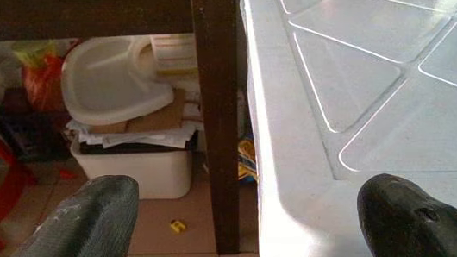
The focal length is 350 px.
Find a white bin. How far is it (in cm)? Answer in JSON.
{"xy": [161, 174], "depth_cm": 98.7}
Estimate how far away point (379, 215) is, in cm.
8.9
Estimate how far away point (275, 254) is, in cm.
14.2
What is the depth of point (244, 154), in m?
0.930
